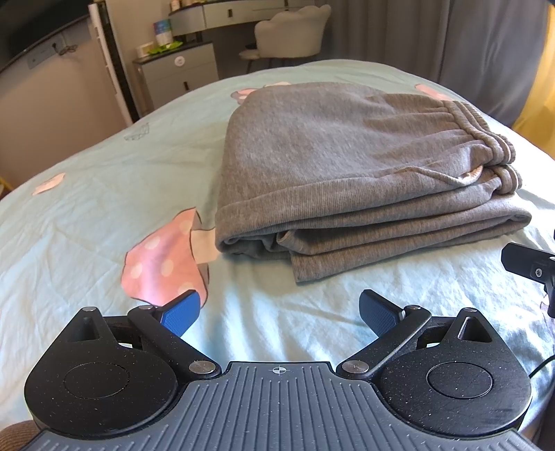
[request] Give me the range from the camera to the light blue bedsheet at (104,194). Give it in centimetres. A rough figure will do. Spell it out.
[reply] Twenty-nine centimetres
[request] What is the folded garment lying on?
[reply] A light blue bedsheet
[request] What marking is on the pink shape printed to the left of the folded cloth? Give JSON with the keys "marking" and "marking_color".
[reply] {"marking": "spots", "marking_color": "pale pink"}
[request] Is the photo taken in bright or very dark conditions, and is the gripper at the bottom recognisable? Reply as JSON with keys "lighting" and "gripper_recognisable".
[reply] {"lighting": "bright", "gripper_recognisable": true}
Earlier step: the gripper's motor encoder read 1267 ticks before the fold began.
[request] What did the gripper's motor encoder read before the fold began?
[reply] 1267 ticks
